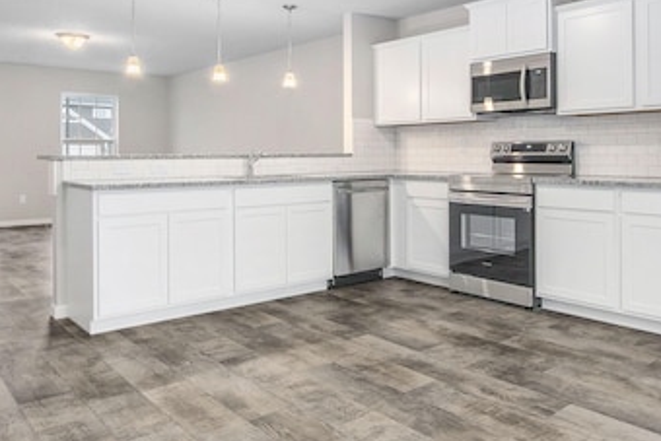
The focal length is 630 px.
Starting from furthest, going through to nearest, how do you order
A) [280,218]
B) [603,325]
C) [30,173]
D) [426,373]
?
[30,173] > [280,218] > [603,325] > [426,373]

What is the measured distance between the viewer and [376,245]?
553 centimetres

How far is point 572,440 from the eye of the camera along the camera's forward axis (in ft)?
8.15

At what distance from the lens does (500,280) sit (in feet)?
15.2

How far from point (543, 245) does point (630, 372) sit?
1308mm

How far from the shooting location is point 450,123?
564cm

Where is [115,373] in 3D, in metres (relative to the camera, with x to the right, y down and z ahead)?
(-1.07, 0.76, 3.42)

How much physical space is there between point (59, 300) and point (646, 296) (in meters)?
3.86

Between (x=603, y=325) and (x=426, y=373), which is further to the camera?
(x=603, y=325)

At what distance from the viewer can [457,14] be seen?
18.5 ft

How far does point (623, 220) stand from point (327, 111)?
4.42 m

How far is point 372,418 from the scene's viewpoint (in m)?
2.76

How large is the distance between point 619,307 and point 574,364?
2.74 ft

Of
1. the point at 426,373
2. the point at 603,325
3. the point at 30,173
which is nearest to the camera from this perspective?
the point at 426,373

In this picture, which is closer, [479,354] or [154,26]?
[479,354]

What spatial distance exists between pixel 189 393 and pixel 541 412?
160cm

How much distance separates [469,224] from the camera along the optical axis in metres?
4.84

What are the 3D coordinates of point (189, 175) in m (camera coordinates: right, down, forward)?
(-1.07, -0.36, 5.01)

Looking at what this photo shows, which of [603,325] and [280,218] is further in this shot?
[280,218]

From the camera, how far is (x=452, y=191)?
16.2 ft

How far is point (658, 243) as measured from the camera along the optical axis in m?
3.71

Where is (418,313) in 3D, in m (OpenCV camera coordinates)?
(0.63, 0.64, 4.45)

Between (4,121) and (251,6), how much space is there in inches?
222
